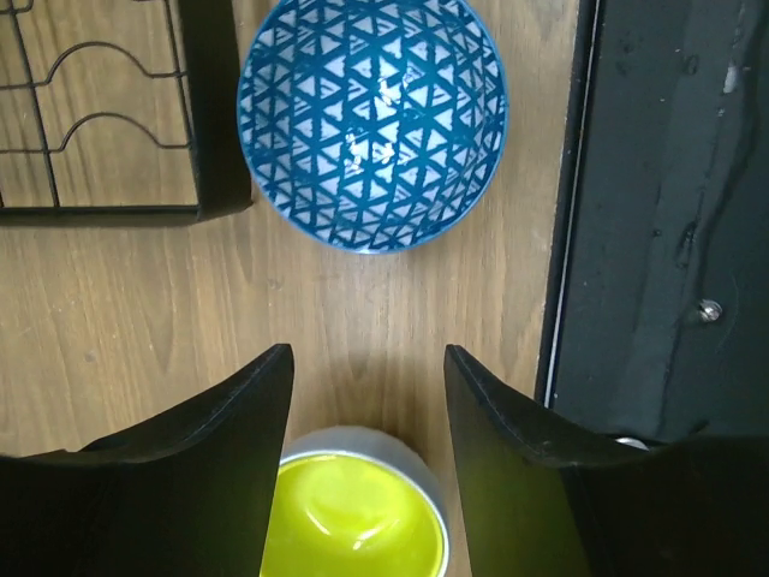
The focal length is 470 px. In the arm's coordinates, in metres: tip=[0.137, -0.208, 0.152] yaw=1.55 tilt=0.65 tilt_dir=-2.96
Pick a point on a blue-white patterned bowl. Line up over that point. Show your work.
Blue-white patterned bowl: pixel (373, 101)
Where the gripper would land: (411, 272)
Gap right in the image: about -0.020 m
Gap up in the image: about 0.093 m
Image right, in the arm's axes = (cos(yaw), sin(yaw)) = (cos(1.55), sin(1.55)) = (0.021, 1.000)
Image up, in the arm's axes = (-sin(yaw), cos(yaw)) = (-1.000, 0.021)
Move = gap right * image right + gap up * image up = -0.020 * (0.021, 1.000) + 0.093 * (-1.000, 0.021) = (-0.093, -0.018) m
New position = tip + move = (0.137, -0.208) + (-0.093, -0.018) = (0.044, -0.226) m
Length of the move = sqrt((-0.093)^2 + (-0.018)^2) = 0.095 m
Lined up to begin with (within 0.02 m)? 0.095 >= 0.02, so no
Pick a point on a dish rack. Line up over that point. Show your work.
Dish rack: pixel (204, 71)
Where the gripper would land: (411, 272)
Gap right in the image: about -0.084 m
Gap up in the image: about 0.100 m
Image right, in the arm's axes = (cos(yaw), sin(yaw)) = (cos(1.55), sin(1.55)) = (0.021, 1.000)
Image up, in the arm's axes = (-sin(yaw), cos(yaw)) = (-1.000, 0.021)
Move = gap right * image right + gap up * image up = -0.084 * (0.021, 1.000) + 0.100 * (-1.000, 0.021) = (-0.102, -0.082) m
New position = tip + move = (0.137, -0.208) + (-0.102, -0.082) = (0.035, -0.290) m
Length of the move = sqrt((-0.102)^2 + (-0.082)^2) = 0.131 m
Lined up to begin with (within 0.02 m)? 0.131 >= 0.02, so no
